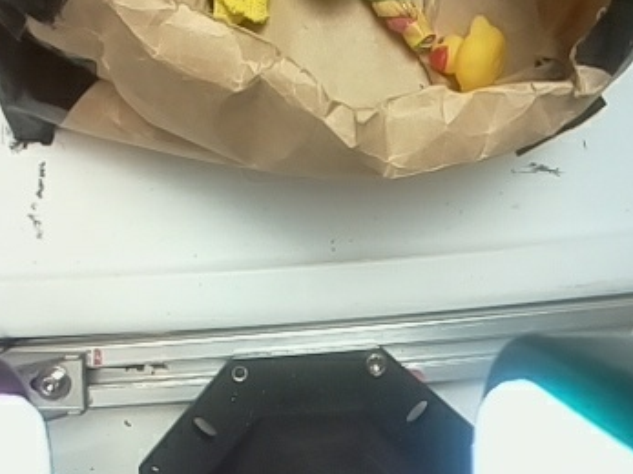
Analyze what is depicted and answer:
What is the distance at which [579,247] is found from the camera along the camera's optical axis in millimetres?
304

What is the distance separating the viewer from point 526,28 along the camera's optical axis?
0.942 ft

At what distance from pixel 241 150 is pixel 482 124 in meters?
0.076

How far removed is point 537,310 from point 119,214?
207 millimetres

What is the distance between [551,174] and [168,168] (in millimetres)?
185

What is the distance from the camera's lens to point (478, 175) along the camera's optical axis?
29.7 cm

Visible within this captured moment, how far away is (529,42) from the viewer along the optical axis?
0.287m

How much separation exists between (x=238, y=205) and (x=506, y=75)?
14.0 centimetres

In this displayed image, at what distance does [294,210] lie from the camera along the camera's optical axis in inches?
11.35

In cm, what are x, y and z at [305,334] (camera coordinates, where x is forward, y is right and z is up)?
(29.3, -0.5, -4.7)

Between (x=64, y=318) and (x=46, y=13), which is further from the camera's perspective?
(x=64, y=318)

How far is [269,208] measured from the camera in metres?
0.287

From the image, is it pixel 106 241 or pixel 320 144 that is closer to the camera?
pixel 320 144

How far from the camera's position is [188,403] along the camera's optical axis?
11.54 inches

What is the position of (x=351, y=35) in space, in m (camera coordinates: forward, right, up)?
(0.280, 0.017, 0.094)

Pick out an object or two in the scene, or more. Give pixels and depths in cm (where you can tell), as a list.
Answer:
- small yellow rubber duck [480, 53]: 26.8 cm
- crumpled brown paper bag [236, 90]: 17.0 cm
- braided rope [398, 8]
- metal rail [416, 345]: 29.9 cm
- white plastic lid [236, 247]: 28.7 cm

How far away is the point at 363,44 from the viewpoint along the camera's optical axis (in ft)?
0.922
